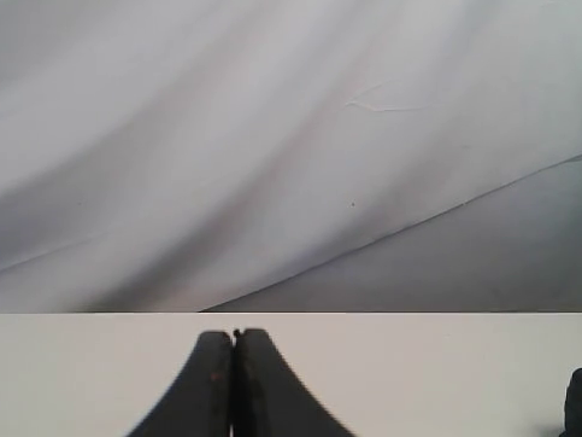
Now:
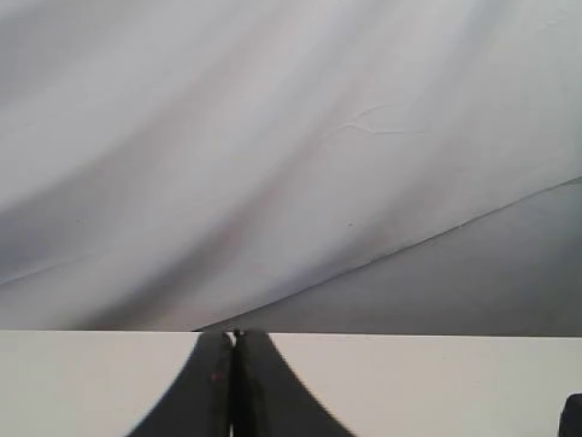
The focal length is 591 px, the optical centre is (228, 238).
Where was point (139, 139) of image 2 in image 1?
[139, 120]
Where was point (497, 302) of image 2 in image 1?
[501, 280]
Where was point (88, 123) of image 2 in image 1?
[87, 105]
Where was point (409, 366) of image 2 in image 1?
[413, 343]
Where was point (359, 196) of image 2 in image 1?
[362, 175]
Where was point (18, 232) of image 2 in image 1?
[20, 216]
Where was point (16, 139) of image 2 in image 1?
[15, 122]
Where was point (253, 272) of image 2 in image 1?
[256, 253]
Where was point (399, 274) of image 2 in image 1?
[403, 253]
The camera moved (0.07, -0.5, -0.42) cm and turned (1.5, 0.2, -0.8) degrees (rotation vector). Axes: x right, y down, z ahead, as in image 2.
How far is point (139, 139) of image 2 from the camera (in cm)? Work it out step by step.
Same point in image 1: (139, 120)
Lens distortion: small
Corrected for the turn = (139, 120) rotated by (-1.5, -0.2, 0.8) degrees = (139, 135)
Disparity in y = 135 - 139 = -4 px, too small to triangulate
Depth by eye: about 81.6 cm
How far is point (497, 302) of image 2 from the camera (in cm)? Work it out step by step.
Same point in image 1: (501, 280)
Lens distortion: small
Corrected for the turn = (501, 280) rotated by (-1.5, -0.2, 0.8) degrees = (498, 299)
Disparity in y = 299 - 302 = -3 px, too small to triangulate
Depth by eye: about 98.2 cm
